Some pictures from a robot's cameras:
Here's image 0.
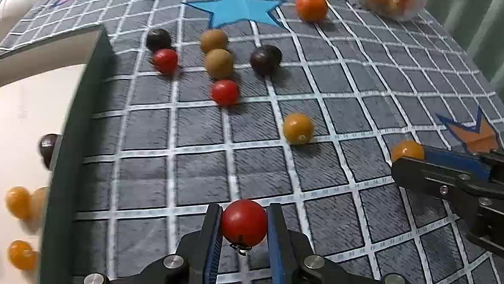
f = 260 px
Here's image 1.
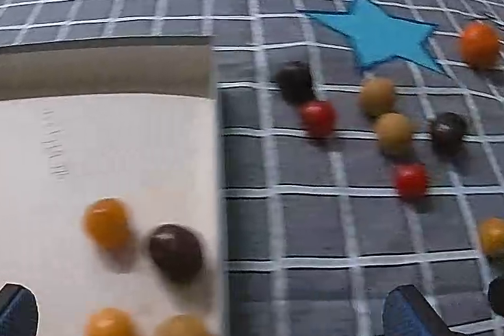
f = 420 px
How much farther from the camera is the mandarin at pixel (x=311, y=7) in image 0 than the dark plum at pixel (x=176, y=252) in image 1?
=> 8.7 centimeters
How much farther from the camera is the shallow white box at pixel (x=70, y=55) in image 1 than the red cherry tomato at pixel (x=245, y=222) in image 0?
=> 15.4 centimeters
